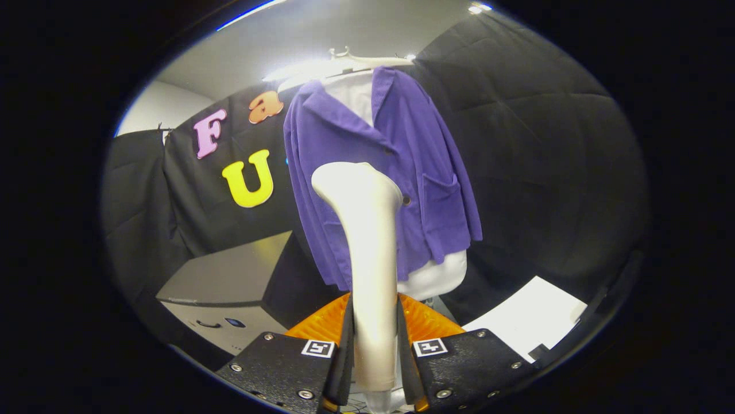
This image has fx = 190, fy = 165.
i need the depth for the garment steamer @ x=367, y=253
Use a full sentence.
The garment steamer @ x=367, y=253 has a depth from the camera of 126 millimeters.
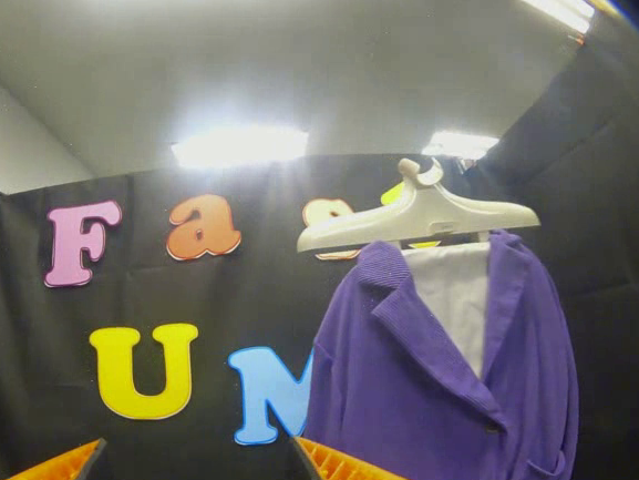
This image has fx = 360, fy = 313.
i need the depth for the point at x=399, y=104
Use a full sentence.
The point at x=399, y=104 has a depth from the camera of 2728 millimeters.
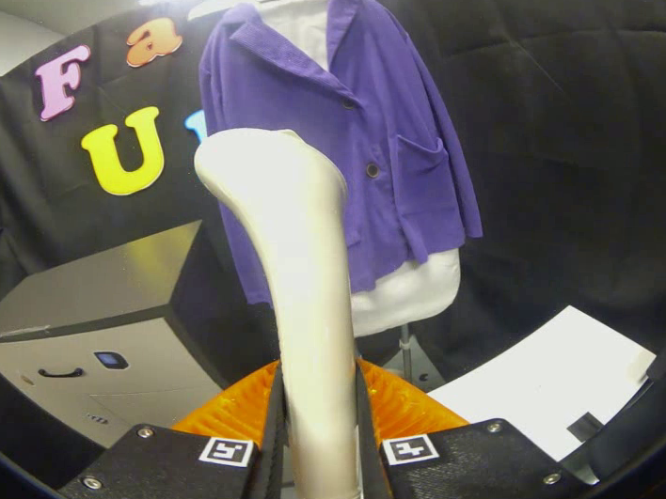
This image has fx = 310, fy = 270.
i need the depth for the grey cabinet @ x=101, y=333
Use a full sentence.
The grey cabinet @ x=101, y=333 has a depth from the camera of 276 millimeters.
